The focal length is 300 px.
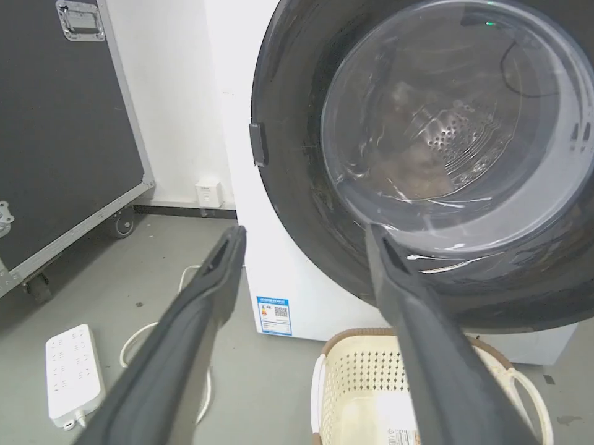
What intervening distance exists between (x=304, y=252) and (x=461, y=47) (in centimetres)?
36.8

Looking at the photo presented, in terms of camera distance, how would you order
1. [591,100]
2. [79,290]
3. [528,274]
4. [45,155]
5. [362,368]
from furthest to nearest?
[79,290], [45,155], [362,368], [528,274], [591,100]

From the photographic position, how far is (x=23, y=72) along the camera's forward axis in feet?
2.34

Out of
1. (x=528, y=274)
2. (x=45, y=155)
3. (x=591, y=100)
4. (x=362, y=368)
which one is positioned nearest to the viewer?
(x=591, y=100)

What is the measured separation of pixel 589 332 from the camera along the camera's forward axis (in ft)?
2.11

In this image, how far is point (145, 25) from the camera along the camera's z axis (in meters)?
0.95

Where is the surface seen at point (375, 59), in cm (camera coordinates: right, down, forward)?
(10.5, -21.9, 39.3)

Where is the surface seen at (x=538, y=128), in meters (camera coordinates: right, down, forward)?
(0.324, -0.126, 0.381)

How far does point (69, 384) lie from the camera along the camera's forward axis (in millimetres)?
619

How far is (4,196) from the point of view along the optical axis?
27.67 inches

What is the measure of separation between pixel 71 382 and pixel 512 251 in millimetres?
846

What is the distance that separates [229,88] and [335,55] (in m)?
0.16

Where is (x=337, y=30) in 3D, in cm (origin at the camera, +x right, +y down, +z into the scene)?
(4.9, -23.6, 36.0)

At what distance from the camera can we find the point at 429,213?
48.9 centimetres

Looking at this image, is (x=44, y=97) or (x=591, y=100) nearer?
(x=591, y=100)

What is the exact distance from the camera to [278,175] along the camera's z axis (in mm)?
455

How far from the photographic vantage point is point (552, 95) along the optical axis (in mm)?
352

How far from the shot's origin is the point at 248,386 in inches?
24.17

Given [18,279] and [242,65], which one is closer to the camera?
[242,65]

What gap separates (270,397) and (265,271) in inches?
9.69

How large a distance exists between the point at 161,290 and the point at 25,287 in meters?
0.36

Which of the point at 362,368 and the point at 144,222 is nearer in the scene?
the point at 362,368

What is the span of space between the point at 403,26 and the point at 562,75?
0.654 feet
